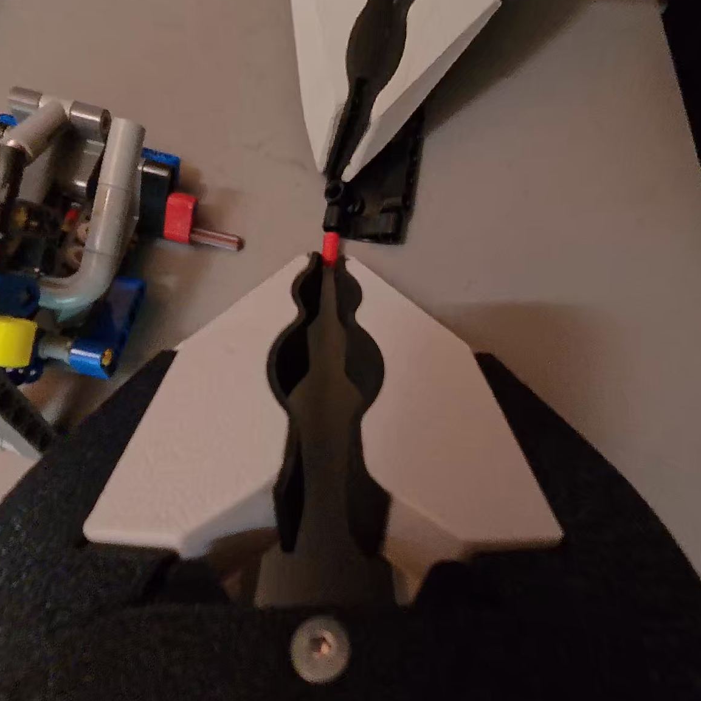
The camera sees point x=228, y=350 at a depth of 3.8 inches.
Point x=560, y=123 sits 6.7 inches from the camera.
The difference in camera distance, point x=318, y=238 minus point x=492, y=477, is 3.2 inches.
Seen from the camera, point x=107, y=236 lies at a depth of 4.4 inches.
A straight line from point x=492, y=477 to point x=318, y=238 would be 4.1 inches long.
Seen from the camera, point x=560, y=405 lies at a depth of 5.9 inches.
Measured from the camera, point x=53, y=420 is 5.7 inches away.
